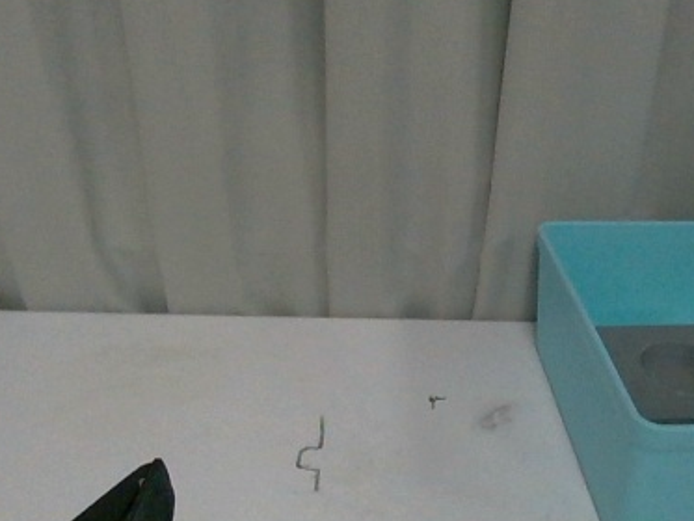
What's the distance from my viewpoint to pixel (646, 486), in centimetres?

35.7

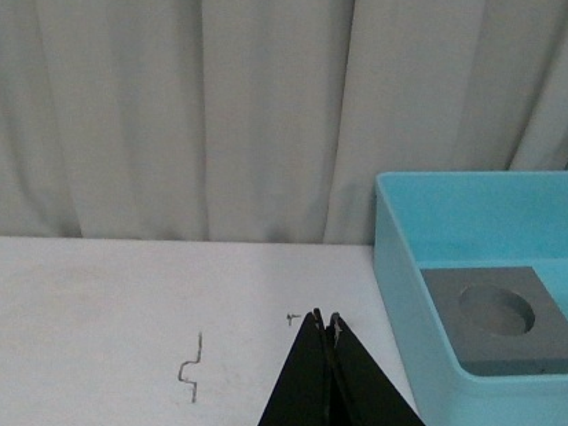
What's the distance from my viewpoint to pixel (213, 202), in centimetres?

54.0

